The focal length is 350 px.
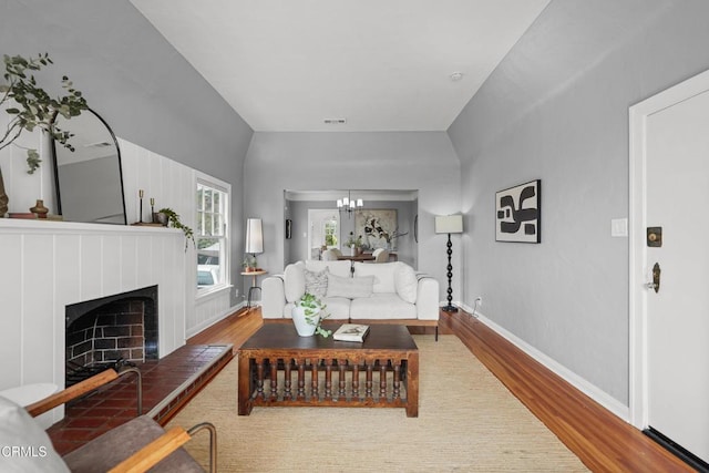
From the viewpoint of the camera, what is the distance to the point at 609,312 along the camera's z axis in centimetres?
237

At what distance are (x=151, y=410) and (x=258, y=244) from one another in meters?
3.56

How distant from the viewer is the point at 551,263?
3080 mm

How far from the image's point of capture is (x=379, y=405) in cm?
231

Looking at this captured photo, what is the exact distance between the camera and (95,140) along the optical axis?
2582 mm

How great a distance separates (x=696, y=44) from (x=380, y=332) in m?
2.46

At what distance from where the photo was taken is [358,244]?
22.4 ft

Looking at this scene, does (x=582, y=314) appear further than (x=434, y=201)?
No

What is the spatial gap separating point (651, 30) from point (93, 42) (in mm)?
3514

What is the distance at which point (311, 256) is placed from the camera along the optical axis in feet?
22.5

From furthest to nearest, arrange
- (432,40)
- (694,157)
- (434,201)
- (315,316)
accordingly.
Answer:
1. (434,201)
2. (432,40)
3. (315,316)
4. (694,157)

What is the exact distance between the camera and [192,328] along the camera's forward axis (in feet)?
13.1

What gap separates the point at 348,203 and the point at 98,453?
540 cm

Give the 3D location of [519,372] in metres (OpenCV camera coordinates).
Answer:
(1.40, 1.16, 2.98)

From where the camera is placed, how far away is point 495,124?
415 centimetres

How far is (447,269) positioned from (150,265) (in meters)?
4.31

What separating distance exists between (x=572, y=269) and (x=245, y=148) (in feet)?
15.7

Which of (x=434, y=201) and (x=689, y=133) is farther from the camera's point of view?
(x=434, y=201)

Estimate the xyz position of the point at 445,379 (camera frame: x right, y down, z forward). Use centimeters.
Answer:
(74, 116, 284)

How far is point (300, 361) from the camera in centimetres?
233

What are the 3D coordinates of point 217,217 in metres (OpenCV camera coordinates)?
(-1.95, -0.27, 4.98)

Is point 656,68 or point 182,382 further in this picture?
point 182,382

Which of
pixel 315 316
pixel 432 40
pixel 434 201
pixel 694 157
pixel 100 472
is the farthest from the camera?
pixel 434 201
